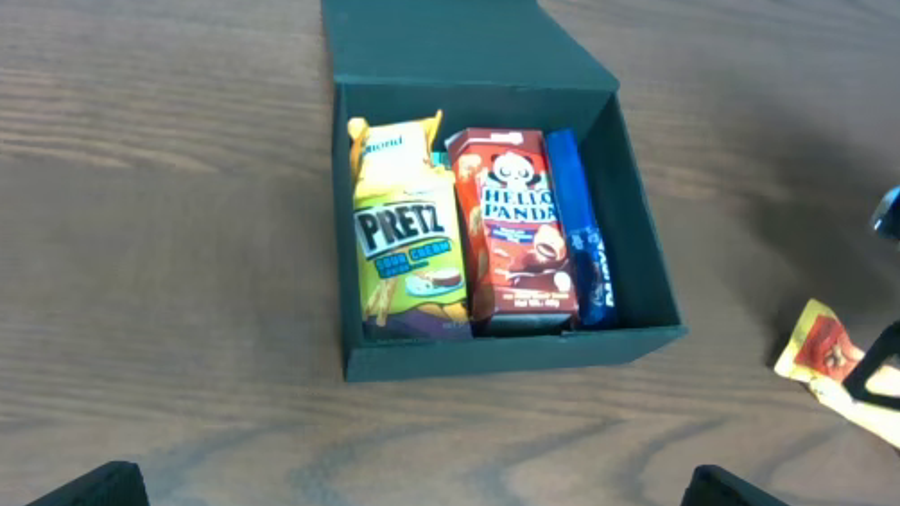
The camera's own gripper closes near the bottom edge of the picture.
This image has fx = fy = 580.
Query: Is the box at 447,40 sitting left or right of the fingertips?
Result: It's right for the box at 447,40.
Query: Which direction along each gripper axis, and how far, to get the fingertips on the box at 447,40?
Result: It's 0.028 m right, 0.048 m up and 0.413 m forward in the gripper's frame.
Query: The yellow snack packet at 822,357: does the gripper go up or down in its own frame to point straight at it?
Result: Move the gripper down.
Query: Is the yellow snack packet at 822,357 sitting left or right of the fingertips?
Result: It's right for the yellow snack packet at 822,357.
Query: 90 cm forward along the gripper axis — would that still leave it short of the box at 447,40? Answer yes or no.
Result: no
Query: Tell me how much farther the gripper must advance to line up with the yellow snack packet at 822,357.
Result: I'd say 0.282 m.
